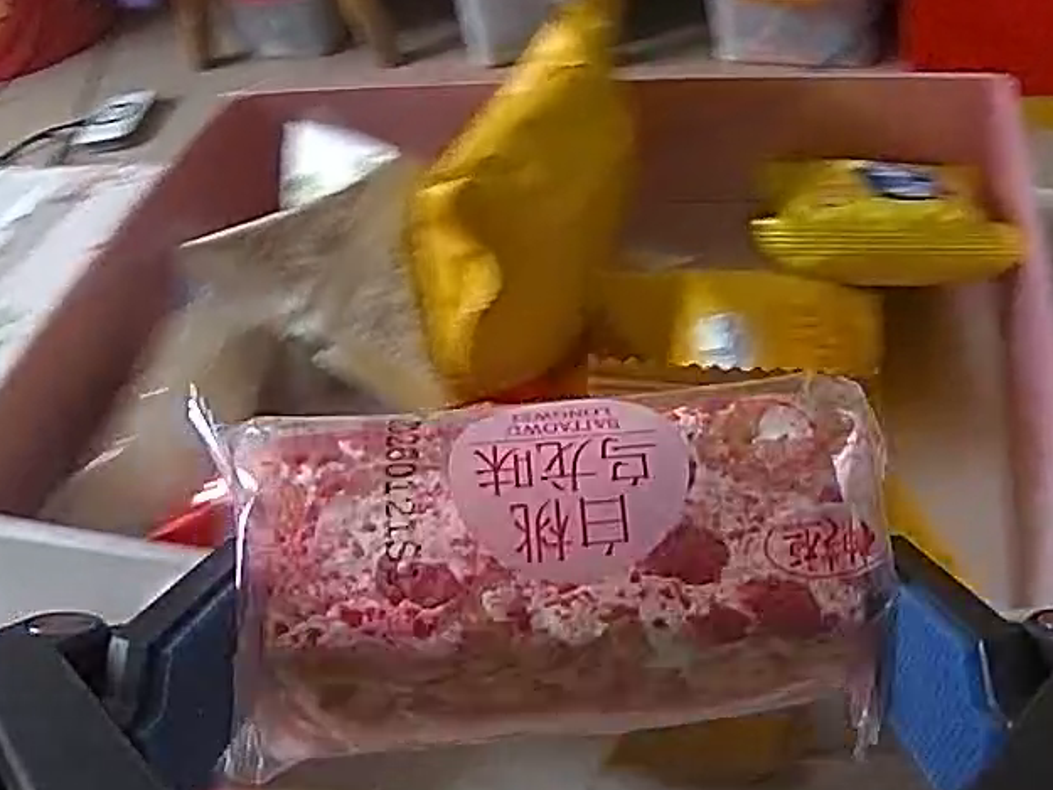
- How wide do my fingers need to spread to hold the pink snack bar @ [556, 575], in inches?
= 1.4
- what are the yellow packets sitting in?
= a shallow pink box or tray
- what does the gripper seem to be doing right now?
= it seems to be picking up or moving a wrapped snack at a box of packaged items.
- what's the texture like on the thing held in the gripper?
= bumpy and speckled, with reddish chunks
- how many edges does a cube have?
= twelve
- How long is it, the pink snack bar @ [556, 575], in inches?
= 2.6
